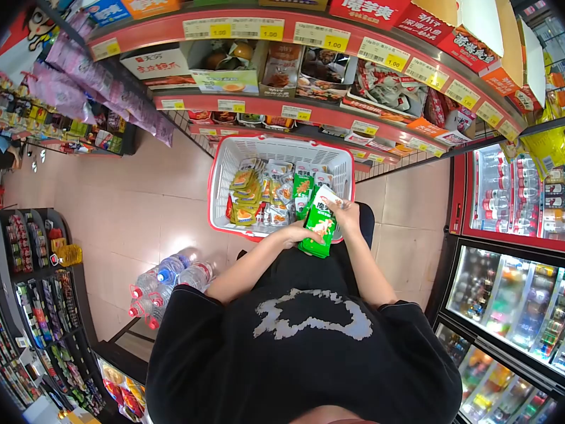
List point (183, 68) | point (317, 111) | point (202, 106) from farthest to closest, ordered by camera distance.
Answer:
point (317, 111)
point (202, 106)
point (183, 68)

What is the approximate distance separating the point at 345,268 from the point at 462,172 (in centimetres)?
156.6

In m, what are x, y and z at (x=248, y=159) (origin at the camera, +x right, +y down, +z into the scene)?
(-0.137, -0.210, 0.848)

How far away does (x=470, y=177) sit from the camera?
1223 mm

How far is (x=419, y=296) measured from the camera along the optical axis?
1.471m

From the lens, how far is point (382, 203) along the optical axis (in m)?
1.419

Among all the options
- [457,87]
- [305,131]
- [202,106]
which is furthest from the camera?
[305,131]

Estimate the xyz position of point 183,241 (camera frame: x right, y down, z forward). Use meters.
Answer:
(-0.691, 0.206, 1.403)

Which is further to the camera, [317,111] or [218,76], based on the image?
[317,111]

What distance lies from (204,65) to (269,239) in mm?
380

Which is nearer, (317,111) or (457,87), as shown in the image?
(457,87)

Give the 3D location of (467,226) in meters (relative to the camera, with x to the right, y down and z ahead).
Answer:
(1.437, 0.114, 1.232)

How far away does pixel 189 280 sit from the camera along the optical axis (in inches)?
42.13

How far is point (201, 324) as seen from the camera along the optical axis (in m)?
0.255

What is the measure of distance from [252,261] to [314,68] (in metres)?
0.422

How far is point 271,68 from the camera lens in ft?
1.230

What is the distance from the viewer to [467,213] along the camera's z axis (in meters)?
1.244

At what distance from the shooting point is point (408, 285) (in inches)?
58.44

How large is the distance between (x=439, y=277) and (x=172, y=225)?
2.120 m

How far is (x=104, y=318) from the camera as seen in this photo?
4.427 ft

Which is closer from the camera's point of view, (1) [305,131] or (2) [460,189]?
(1) [305,131]

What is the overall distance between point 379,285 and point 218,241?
1173 millimetres

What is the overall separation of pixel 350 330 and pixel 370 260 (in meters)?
0.206
